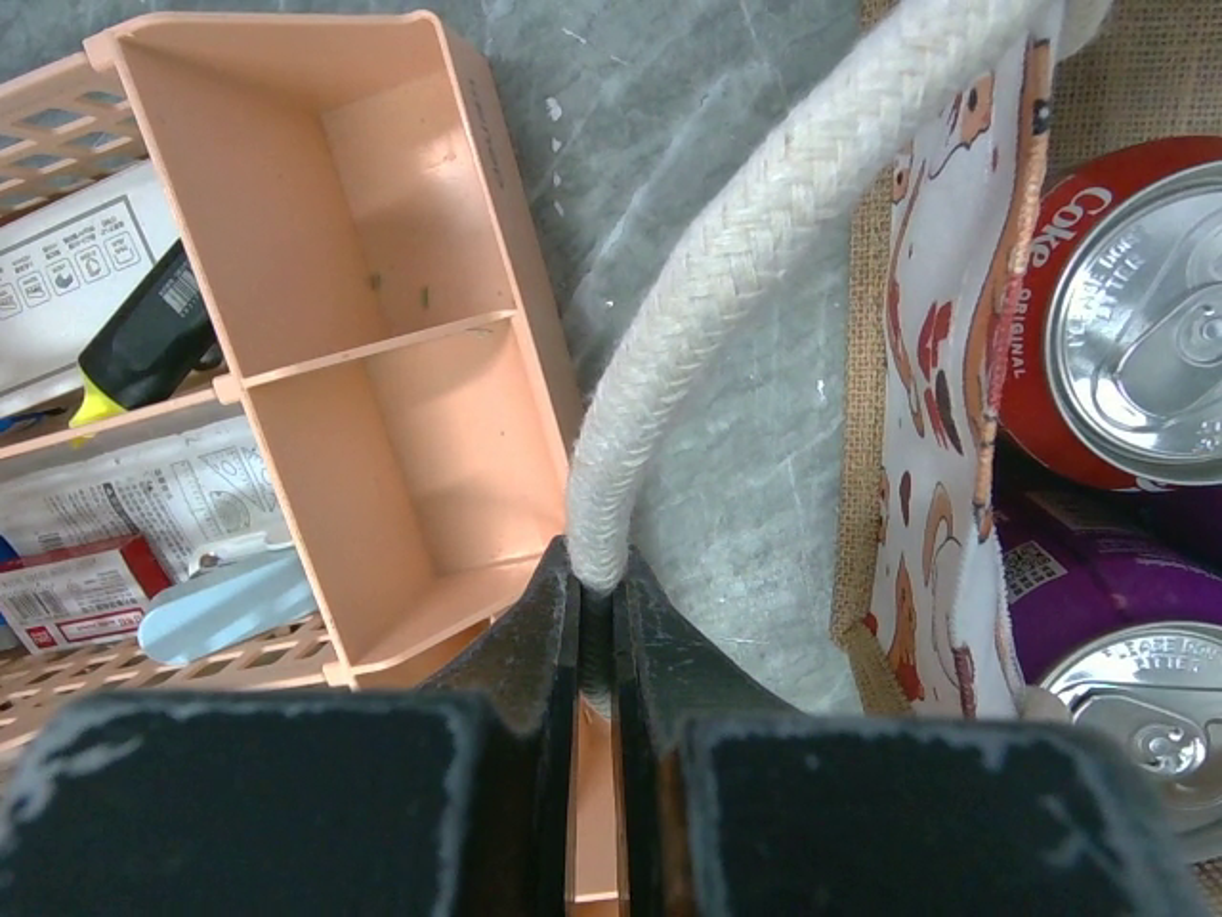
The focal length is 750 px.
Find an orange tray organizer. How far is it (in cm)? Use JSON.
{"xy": [329, 151], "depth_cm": 24.8}
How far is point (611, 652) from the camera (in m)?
0.092
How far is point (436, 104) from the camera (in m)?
0.242
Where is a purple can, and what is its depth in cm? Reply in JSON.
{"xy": [1089, 574], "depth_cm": 15.2}
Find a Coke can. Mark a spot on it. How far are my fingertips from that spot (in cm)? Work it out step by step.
Where the fingertips would meet: pixel (614, 558), depth ≈ 14.9 cm
Coke can: pixel (1114, 386), depth ≈ 12.9 cm
Forward = object depth − fingertip depth = 12.9 − 14.9 = -2.0 cm
Right of the fingertips ≈ 8.7 cm
Down from the fingertips ≈ -3.2 cm
Straight-line distance = √(forward² + right² + down²) = √((-2.0)² + 8.7² + (-3.2)²) = 9.5 cm
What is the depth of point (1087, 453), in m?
0.134
